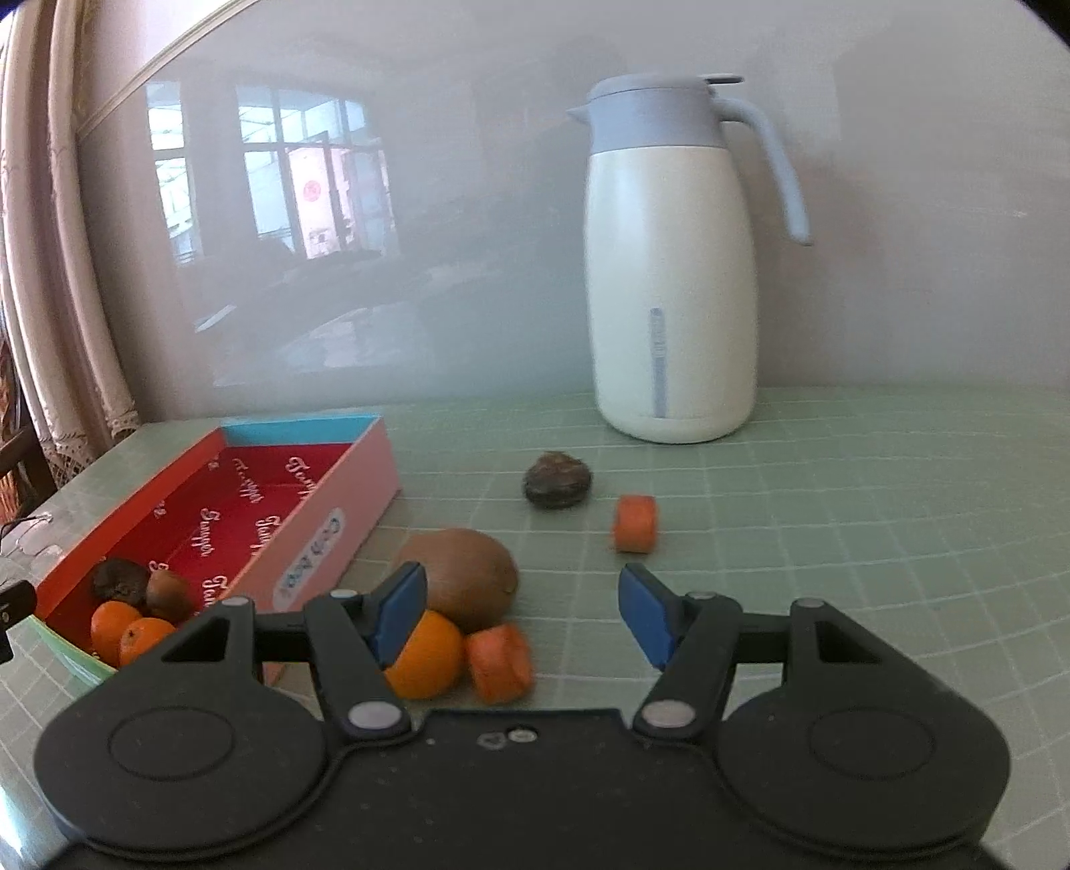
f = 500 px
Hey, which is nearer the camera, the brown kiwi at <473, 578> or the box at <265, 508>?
brown kiwi
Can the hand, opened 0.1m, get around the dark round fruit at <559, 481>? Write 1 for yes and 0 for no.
1
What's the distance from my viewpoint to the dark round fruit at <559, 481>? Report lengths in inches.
11.8
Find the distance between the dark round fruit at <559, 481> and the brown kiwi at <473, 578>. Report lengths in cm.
10.6
